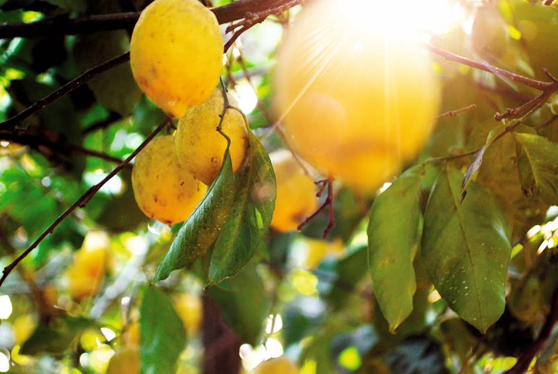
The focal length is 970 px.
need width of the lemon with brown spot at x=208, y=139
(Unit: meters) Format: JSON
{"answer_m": 0.059}
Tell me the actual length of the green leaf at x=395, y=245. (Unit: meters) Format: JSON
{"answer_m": 0.116}
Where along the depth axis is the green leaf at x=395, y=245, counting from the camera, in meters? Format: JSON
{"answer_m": 0.713}
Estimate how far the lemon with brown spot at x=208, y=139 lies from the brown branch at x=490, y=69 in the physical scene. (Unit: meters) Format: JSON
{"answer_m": 0.195}
